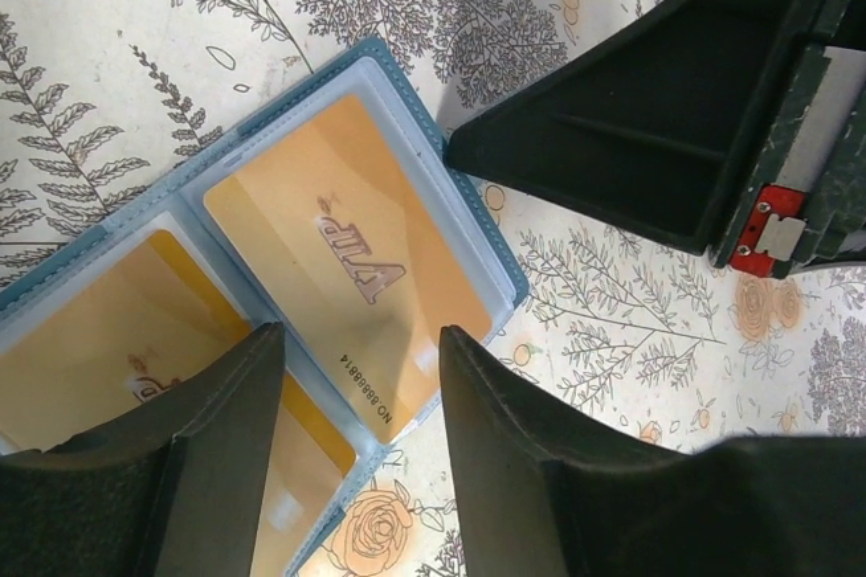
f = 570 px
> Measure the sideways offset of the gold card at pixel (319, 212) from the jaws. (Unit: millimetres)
11 mm to the left
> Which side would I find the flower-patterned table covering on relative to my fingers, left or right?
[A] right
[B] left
[B]
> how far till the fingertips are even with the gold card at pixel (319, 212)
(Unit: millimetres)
27 mm
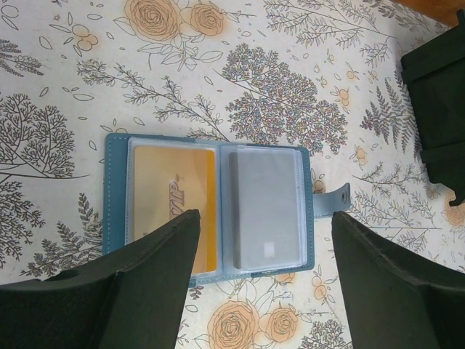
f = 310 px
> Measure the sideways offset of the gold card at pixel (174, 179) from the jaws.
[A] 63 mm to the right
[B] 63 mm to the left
[B]
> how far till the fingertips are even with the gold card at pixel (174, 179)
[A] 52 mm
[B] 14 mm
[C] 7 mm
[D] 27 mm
[A]
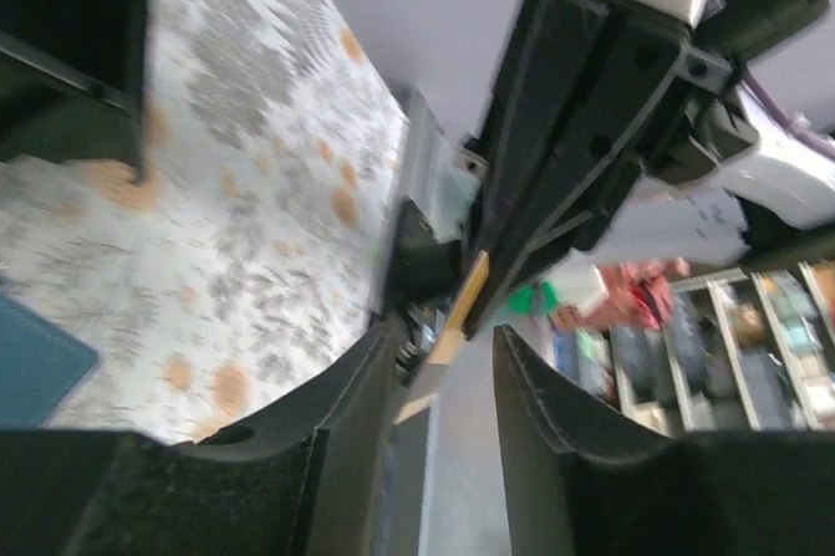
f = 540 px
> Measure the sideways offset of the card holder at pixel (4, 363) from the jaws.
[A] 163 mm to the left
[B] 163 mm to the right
[A]
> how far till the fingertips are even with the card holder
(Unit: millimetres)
15 mm
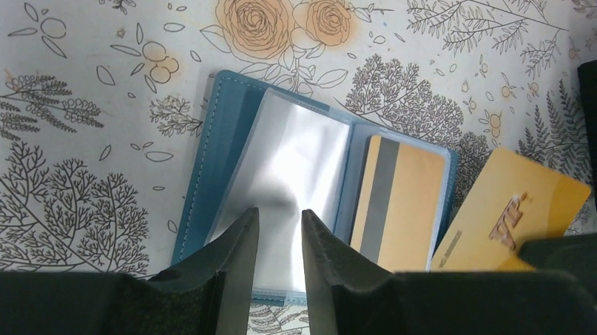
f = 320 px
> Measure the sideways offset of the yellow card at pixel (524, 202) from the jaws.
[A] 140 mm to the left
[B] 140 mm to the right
[B]
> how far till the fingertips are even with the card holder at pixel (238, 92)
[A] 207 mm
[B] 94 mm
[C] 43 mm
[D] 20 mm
[C]
